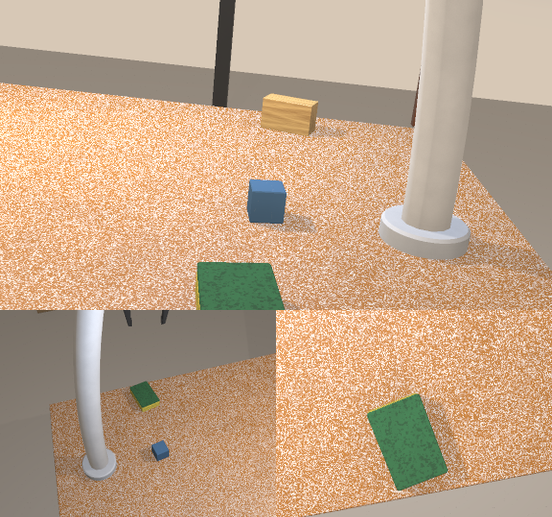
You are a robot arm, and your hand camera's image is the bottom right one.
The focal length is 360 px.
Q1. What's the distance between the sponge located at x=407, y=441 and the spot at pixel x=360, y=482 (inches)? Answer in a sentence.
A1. Measured in 3D, the distance from the sponge located at x=407, y=441 to the spot at pixel x=360, y=482 is 3.0 in.

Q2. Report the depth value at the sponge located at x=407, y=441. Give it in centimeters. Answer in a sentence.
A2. The camera is separated from the sponge located at x=407, y=441 by 37.8 cm.

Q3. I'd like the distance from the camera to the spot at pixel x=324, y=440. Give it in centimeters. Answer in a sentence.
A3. The spot at pixel x=324, y=440 sits 39.6 cm from the camera.

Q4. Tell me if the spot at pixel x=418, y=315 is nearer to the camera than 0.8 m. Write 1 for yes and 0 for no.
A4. 1

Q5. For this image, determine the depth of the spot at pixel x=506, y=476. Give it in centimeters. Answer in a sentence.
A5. The distance between the lens and the spot at pixel x=506, y=476 is 42.1 cm.

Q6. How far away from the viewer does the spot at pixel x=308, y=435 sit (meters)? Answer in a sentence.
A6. The distance between the lens and the spot at pixel x=308, y=435 is 0.393 m.

